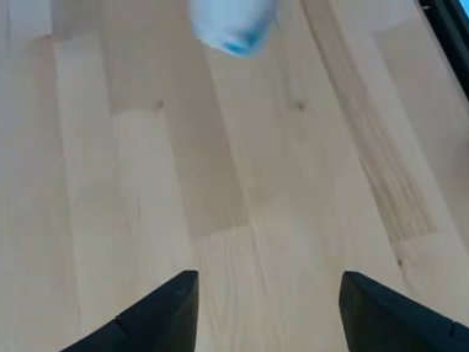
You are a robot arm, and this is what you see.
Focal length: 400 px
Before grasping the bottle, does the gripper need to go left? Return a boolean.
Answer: True
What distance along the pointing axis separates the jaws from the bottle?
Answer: 14.8 cm
